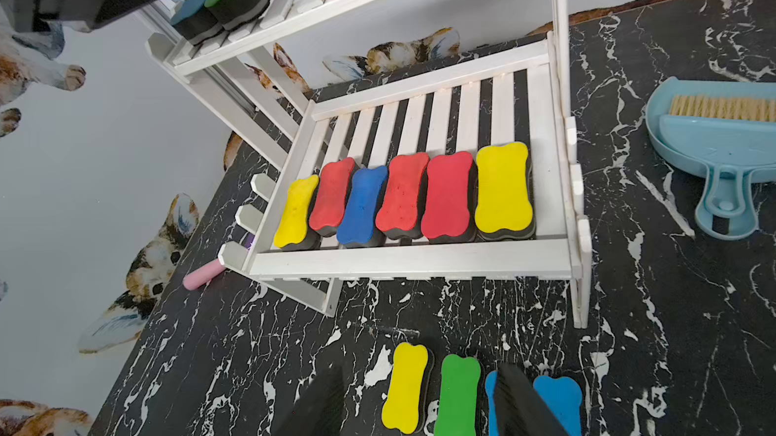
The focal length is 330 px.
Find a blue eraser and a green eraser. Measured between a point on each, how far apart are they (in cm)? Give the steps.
Blue eraser: pixel (356, 234), depth ≈ 26.7 cm
Green eraser: pixel (455, 429), depth ≈ 28.8 cm
Offset in the image plane ≈ 18.0 cm
Depth offset = 28.8 - 26.7 = 2.1 cm
Distance = √(offset in the image plane² + depth offset²) = √(18.0² + 2.1²) = 18.1 cm
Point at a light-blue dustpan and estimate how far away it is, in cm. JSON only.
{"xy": [734, 152], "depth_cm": 30.8}
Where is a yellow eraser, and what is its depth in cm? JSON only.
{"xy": [402, 406], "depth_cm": 31.5}
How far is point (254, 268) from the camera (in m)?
0.309
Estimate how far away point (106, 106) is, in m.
0.588
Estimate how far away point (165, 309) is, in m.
0.562
